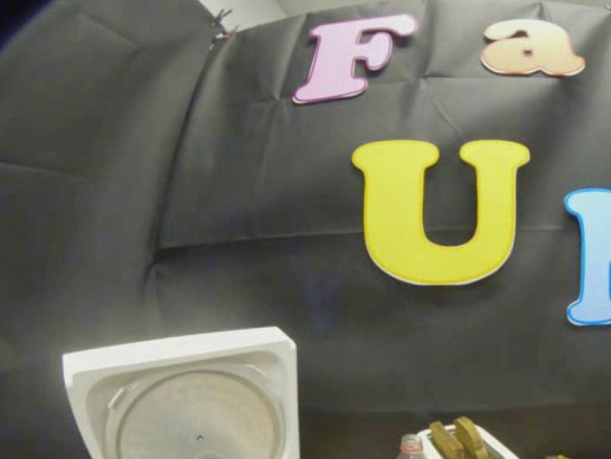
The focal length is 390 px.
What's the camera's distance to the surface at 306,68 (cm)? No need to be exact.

92 cm

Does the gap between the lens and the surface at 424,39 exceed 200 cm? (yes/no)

No

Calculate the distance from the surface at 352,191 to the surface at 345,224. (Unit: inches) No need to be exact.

3 in

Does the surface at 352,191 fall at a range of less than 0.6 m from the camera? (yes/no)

No

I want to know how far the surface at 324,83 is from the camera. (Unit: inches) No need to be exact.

35 in

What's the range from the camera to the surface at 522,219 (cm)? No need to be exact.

66 cm

